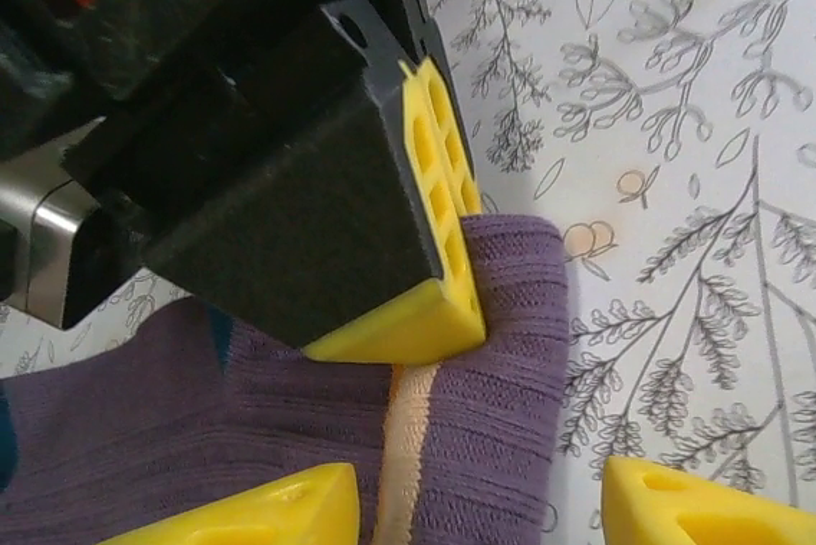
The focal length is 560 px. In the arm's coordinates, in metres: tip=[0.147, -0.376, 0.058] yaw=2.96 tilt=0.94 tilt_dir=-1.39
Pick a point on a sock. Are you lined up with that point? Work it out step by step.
Sock: at (470, 419)
Going straight down, the gripper lands at: (532, 493)
Offset right in the picture ≈ -0.009 m
Offset up in the picture ≈ 0.016 m
Picture right, in the arm's axes = (cos(yaw), sin(yaw)) = (cos(2.96), sin(2.96)) = (-0.984, 0.181)
Picture up, in the arm's axes = (-sin(yaw), cos(yaw)) = (-0.181, -0.984)
Move = offset right × picture right + offset up × picture up = -0.009 × (-0.984, 0.181) + 0.016 × (-0.181, -0.984) = (0.006, -0.017) m
Goal = tip + move = (0.147, -0.376) + (0.006, -0.017) = (0.153, -0.393) m
Length of the move = √(0.006² + (-0.017)²) = 0.018 m
Lined up (within 0.02 m)? 0.018 < 0.02, so yes
